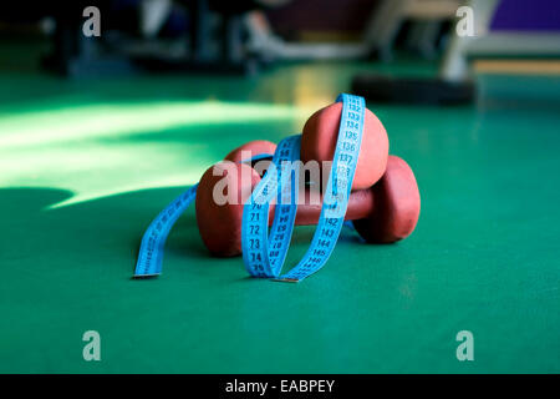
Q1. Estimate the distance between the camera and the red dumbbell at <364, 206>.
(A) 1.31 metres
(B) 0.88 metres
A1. B

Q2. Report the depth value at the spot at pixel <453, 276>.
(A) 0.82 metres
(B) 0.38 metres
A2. A

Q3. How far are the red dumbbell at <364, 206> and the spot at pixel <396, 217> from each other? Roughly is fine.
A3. 0.03 metres.

